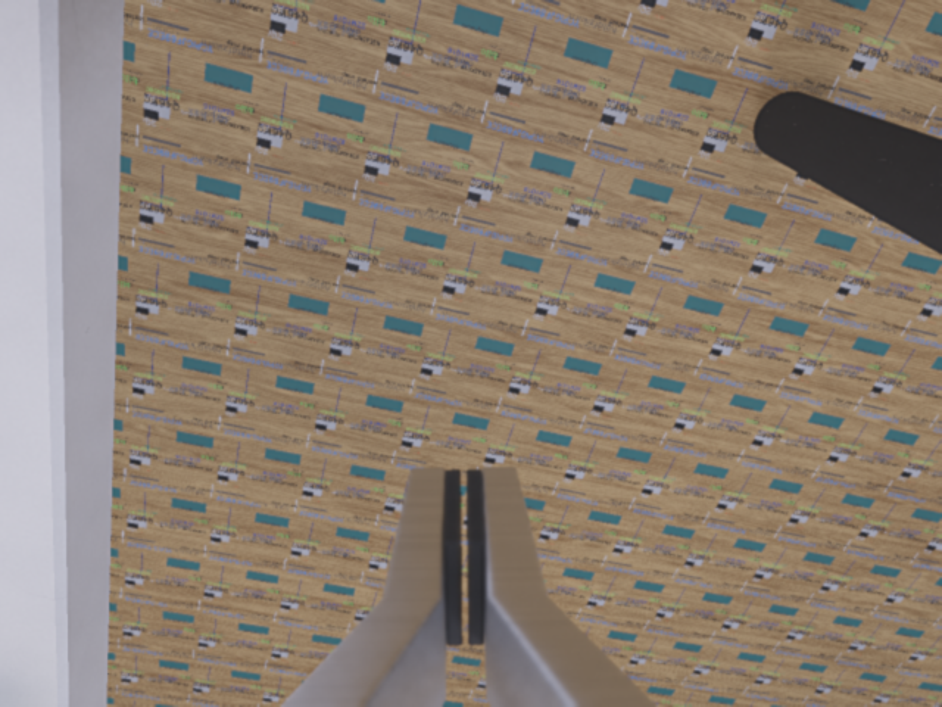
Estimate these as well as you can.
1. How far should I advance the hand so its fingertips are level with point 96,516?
5.9 cm
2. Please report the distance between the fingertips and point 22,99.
10.2 cm
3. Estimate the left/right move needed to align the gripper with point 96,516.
Left: 9.8 cm
